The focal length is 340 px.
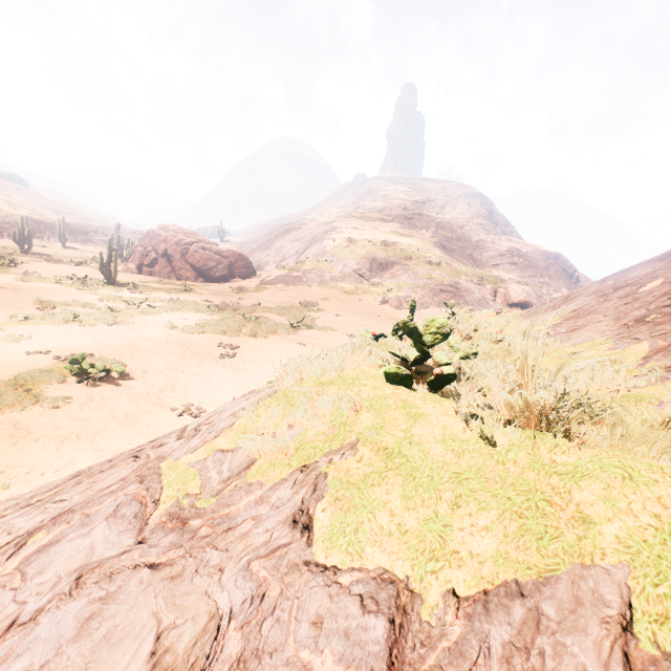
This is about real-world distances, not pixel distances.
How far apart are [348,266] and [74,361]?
89.7 feet

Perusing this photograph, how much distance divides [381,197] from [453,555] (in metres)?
71.1

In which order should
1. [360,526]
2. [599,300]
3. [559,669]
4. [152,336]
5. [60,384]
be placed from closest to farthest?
1. [559,669]
2. [360,526]
3. [599,300]
4. [60,384]
5. [152,336]

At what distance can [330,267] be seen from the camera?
3284 cm

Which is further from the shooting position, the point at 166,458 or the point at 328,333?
the point at 328,333

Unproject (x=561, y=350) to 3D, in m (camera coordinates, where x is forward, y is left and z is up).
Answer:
(3.86, -2.60, -0.17)

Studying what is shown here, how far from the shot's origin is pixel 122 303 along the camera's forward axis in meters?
16.9

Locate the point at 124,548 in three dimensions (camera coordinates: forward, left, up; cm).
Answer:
(147, 92, -93)

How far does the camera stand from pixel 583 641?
2.59ft

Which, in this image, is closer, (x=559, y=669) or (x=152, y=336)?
(x=559, y=669)

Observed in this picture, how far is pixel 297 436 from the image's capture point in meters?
1.71

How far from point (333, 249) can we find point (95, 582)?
37182 millimetres

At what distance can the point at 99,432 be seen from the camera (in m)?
5.83

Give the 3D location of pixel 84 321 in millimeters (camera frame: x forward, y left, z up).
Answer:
(12422, 9297, 524)

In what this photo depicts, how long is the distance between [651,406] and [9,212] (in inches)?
3221

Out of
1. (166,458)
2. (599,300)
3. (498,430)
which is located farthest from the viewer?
(599,300)

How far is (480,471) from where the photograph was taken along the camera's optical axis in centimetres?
118

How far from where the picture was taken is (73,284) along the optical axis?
20.2m

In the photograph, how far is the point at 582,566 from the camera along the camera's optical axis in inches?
34.7

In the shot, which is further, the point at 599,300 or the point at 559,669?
the point at 599,300

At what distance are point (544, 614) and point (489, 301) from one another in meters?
37.4

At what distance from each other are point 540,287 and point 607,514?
5482cm

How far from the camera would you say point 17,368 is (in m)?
7.96
